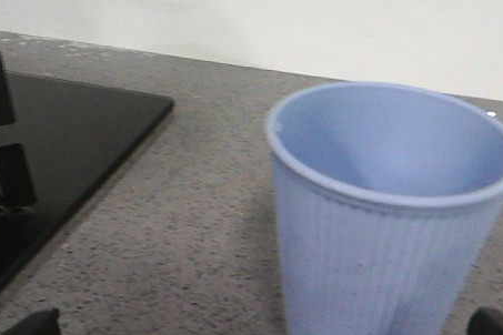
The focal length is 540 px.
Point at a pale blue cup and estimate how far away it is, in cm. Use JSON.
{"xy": [390, 235], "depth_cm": 15.3}
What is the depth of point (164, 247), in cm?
28.6
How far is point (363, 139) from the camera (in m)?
0.22
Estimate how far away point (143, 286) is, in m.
0.26
